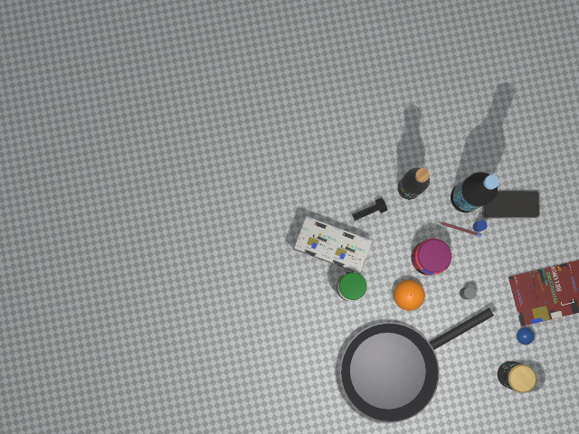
The bolt @ (372, 209) sits 2.19 meters from the camera.
The Euclidean distance from the bottle @ (413, 183) to the surface at (390, 328) measures 0.37 meters.
The bottle @ (413, 183) is at a depth of 2.04 meters.
The distance between the lens and the can @ (517, 376) is 2.05 meters.
Measured point to point, the can @ (517, 376) and the surface at (369, 357) are 0.35 meters apart.
